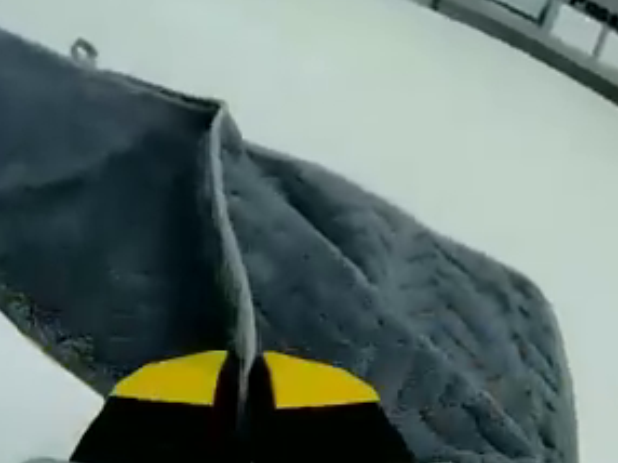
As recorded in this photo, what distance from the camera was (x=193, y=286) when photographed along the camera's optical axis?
0.175 m

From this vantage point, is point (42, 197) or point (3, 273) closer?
point (3, 273)

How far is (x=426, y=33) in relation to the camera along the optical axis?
2.167 feet

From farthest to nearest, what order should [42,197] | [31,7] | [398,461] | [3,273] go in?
[31,7], [42,197], [3,273], [398,461]

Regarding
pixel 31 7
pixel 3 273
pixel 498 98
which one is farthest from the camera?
pixel 498 98

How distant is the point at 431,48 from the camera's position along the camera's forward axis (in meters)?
0.598

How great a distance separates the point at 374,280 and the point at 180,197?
9.8cm

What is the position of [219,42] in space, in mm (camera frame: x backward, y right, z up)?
(-390, -81, 174)

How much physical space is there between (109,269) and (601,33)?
218.4cm

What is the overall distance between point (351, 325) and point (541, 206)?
246 millimetres

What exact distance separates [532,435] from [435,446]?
5.5 centimetres

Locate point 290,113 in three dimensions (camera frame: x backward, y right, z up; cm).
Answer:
(-32.5, -1.3, 8.6)

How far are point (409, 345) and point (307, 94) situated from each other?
24.4cm

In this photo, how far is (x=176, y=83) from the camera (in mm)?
311

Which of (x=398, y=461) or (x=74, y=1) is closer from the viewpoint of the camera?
(x=398, y=461)

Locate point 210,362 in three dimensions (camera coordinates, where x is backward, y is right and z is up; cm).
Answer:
(-10.6, -2.3, -3.2)

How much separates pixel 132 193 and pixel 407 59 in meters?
0.423

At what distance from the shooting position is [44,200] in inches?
7.05

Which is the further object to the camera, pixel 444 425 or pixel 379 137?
pixel 379 137

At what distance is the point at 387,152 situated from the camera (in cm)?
32.6

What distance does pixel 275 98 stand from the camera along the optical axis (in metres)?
0.337

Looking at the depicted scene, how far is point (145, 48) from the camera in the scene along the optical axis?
34.1 centimetres

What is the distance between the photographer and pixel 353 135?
12.97 inches
